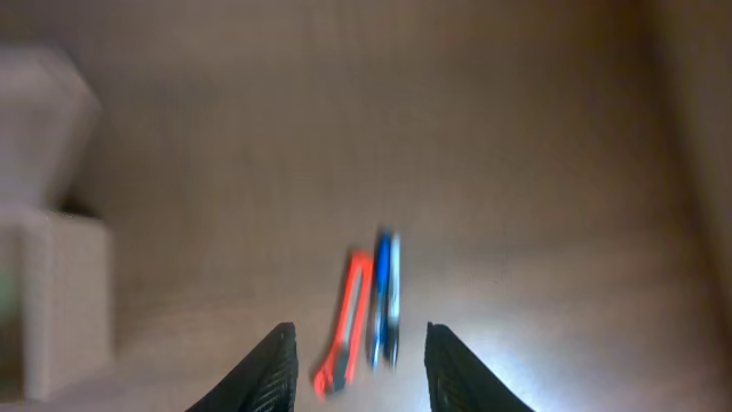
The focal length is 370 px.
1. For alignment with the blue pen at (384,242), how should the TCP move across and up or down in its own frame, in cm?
It's 2.2cm right and 12.8cm down.
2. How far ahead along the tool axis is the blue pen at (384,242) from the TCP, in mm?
That'd be 269mm.
